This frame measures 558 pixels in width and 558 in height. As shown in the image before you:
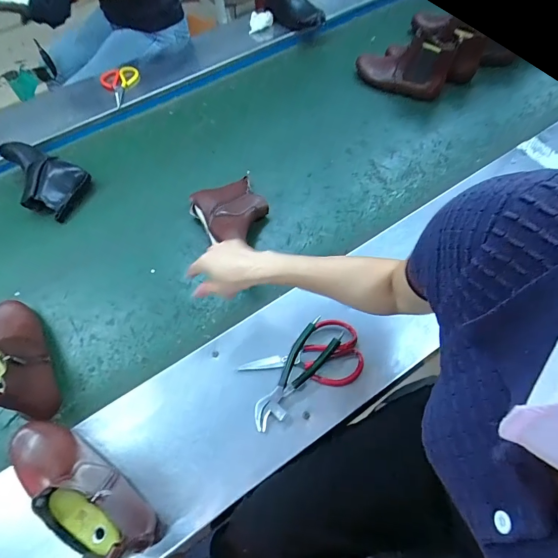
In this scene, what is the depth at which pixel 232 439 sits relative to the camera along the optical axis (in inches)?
21.37

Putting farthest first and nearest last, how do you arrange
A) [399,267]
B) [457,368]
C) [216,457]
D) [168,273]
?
[168,273] > [216,457] > [399,267] > [457,368]

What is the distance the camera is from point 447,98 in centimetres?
91.1

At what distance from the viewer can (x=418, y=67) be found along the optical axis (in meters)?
0.923

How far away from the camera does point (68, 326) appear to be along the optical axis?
69.6cm

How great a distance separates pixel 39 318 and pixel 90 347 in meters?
0.132

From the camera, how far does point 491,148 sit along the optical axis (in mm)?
846

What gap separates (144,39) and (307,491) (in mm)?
1319

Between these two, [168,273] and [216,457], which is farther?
[168,273]

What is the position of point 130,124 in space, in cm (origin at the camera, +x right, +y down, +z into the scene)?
(-44.1, -46.0, 106.4)

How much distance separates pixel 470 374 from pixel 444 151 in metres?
0.737

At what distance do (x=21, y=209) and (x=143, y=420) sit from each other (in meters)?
0.604

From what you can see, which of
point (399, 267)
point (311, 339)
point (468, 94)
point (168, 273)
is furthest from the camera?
point (468, 94)

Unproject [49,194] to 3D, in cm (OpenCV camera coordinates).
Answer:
(-52.4, -19.2, 81.6)

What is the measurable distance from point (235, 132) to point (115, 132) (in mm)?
369

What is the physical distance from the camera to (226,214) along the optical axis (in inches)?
28.13

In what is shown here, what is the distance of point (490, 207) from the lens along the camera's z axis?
23.7 centimetres

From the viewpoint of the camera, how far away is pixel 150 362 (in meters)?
0.645

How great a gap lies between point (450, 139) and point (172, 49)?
0.909 metres

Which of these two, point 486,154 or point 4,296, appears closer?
point 4,296

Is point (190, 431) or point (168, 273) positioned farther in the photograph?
point (168, 273)

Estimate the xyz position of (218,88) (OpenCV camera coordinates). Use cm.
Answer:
(-18.4, -57.5, 107.9)

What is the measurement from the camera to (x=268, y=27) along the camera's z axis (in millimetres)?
1160
